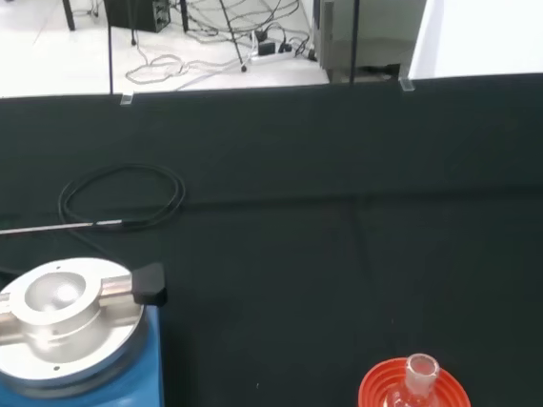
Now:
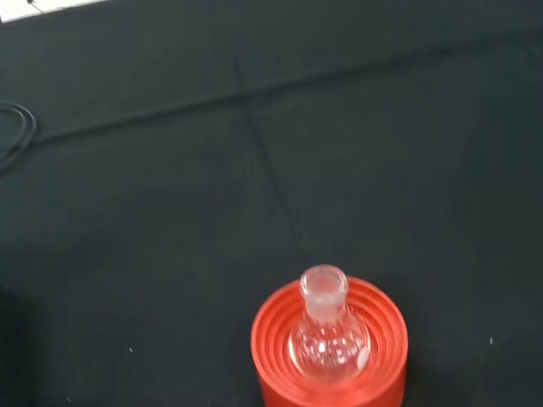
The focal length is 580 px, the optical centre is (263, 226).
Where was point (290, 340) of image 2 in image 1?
[385, 401]
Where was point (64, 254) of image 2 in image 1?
[207, 301]
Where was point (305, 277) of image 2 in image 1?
[410, 360]
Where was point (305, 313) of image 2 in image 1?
[403, 384]
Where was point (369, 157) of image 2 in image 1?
[447, 269]
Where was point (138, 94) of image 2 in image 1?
[265, 180]
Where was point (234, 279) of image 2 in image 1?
[336, 346]
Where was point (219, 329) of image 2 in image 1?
[323, 381]
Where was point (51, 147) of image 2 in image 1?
[197, 212]
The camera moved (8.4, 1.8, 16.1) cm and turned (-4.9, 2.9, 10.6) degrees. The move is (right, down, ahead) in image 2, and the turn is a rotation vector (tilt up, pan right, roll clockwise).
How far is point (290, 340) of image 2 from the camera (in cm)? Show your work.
Match in image 1: (385, 401)
Lens distortion: small
Without the rotation = (385, 401) rotated by (4.9, -2.9, -10.6) degrees = (377, 325)
Disparity in x = 377 - 290 = 87 px
Pixels from centre = 377 - 263 = 114 px
Depth = (focal length * move right - pixels from centre * move ahead) / disparity = (580 * 8.4 - 114 * 16.1) / 87 = (4872 - 1835.4) / 87 = 3036.6 / 87 = 34.9 cm
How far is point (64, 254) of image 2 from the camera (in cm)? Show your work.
Match in image 1: (207, 301)
Lens distortion: small
Without the rotation = (207, 301) rotated by (4.9, -2.9, -10.6) degrees = (188, 263)
Disparity in x = 188 - 64 = 124 px
Pixels from centre = 188 - 263 = -75 px
Depth = (focal length * move right - pixels from centre * move ahead) / disparity = (580 * 8.4 - (-75) * 16.1) / 124 = (4872 - (-1207.5)) / 124 = 6079.5 / 124 = 49.0 cm
